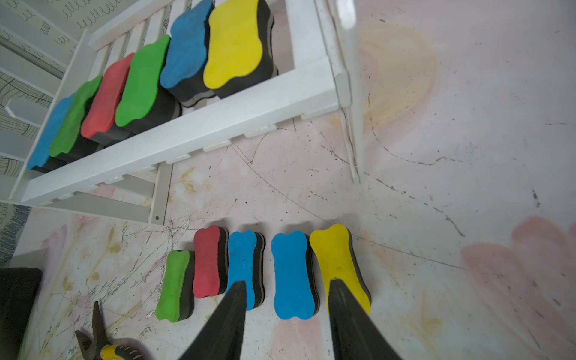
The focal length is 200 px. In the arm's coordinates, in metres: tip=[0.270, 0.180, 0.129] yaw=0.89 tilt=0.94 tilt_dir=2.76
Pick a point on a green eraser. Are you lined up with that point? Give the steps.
Green eraser: pixel (175, 308)
Spot straight below the gripper: (331, 282)
Error right in the image ≈ -0.173 m
Error up in the image ≈ -0.028 m
Image right, in the arm's axes = (cos(yaw), sin(yaw)) = (cos(0.89), sin(0.89)) = (0.629, 0.777)
Image up, in the arm's axes = (-sin(yaw), cos(yaw)) = (-0.777, 0.629)
Move = error right · image right + error up · image up = -0.173 · (0.629, 0.777) + (-0.028) · (-0.777, 0.629) = (-0.087, -0.152) m
New position = tip + move = (0.270, 0.180) + (-0.087, -0.152) = (0.183, 0.028) m
Distance to move = √((-0.087)² + (-0.152)²) = 0.175 m
Lined up (within 0.02 m)? 0.175 ≥ 0.02, so no
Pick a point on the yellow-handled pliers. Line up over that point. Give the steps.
Yellow-handled pliers: pixel (97, 349)
Spot straight below the gripper: (331, 282)
Error right in the image ≈ -0.301 m
Error up in the image ≈ -0.079 m
Image right, in the arm's axes = (cos(yaw), sin(yaw)) = (cos(0.89), sin(0.89)) = (0.629, 0.777)
Image up, in the arm's axes = (-sin(yaw), cos(yaw)) = (-0.777, 0.629)
Move = error right · image right + error up · image up = -0.301 · (0.629, 0.777) + (-0.079) · (-0.777, 0.629) = (-0.128, -0.284) m
New position = tip + move = (0.270, 0.180) + (-0.128, -0.284) = (0.142, -0.104) m
Distance to move = √((-0.128)² + (-0.284)²) = 0.312 m
Lined up before the move (within 0.02 m)? 0.312 ≥ 0.02, so no
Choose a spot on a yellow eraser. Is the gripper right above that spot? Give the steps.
Yellow eraser: pixel (331, 243)
Spot straight below the gripper: (331, 282)
Error right in the image ≈ 0.007 m
Error up in the image ≈ 0.031 m
Image right, in the arm's axes = (cos(yaw), sin(yaw)) = (cos(0.89), sin(0.89)) = (0.629, 0.777)
Image up, in the arm's axes = (-sin(yaw), cos(yaw)) = (-0.777, 0.629)
Move = error right · image right + error up · image up = 0.007 · (0.629, 0.777) + 0.031 · (-0.777, 0.629) = (-0.020, 0.025) m
New position = tip + move = (0.270, 0.180) + (-0.020, 0.025) = (0.250, 0.205) m
Distance to move = √((-0.020)² + 0.025²) = 0.032 m
Lined up (within 0.02 m)? 0.032 ≥ 0.02, so no
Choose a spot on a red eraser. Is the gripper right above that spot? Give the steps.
Red eraser: pixel (211, 239)
Spot straight below the gripper: (331, 282)
Error right in the image ≈ -0.135 m
Error up in the image ≈ 0.041 m
Image right, in the arm's axes = (cos(yaw), sin(yaw)) = (cos(0.89), sin(0.89)) = (0.629, 0.777)
Image up, in the arm's axes = (-sin(yaw), cos(yaw)) = (-0.777, 0.629)
Move = error right · image right + error up · image up = -0.135 · (0.629, 0.777) + 0.041 · (-0.777, 0.629) = (-0.117, -0.079) m
New position = tip + move = (0.270, 0.180) + (-0.117, -0.079) = (0.153, 0.101) m
Distance to move = √((-0.117)² + (-0.079)²) = 0.141 m
Lined up (within 0.02 m)? 0.141 ≥ 0.02, so no
